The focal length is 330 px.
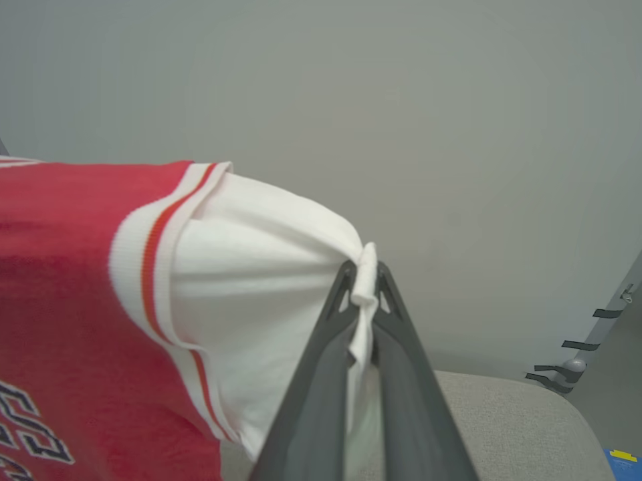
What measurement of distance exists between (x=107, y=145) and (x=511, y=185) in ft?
2.247

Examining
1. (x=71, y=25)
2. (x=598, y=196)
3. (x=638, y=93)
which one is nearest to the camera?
(x=638, y=93)

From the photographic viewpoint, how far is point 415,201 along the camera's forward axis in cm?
51.4

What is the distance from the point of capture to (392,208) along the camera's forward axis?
1.748 feet

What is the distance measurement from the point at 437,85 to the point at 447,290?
365mm

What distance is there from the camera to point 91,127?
0.601 meters

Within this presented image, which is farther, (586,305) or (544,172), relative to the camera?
(586,305)

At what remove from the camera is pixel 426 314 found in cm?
65.1

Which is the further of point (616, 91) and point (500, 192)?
point (500, 192)

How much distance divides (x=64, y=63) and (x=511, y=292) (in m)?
0.847

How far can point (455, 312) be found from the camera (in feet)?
2.063

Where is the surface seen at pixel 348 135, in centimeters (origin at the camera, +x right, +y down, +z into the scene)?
(4.2, -15.5, 48.3)

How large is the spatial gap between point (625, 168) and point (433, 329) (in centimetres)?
43.3

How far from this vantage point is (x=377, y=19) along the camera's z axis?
15.31 inches

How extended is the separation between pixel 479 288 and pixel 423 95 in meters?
0.361

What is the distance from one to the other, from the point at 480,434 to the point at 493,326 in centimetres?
28.2

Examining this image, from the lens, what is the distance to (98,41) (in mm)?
505

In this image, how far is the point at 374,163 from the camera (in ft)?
1.630

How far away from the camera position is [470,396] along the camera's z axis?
438mm

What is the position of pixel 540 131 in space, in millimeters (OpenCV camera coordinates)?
(292, -146, 406)

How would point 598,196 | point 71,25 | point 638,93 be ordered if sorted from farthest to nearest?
point 71,25 → point 598,196 → point 638,93

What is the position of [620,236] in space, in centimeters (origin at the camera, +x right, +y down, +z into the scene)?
(46.2, -0.6, 45.5)

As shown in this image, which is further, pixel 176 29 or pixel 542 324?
pixel 542 324
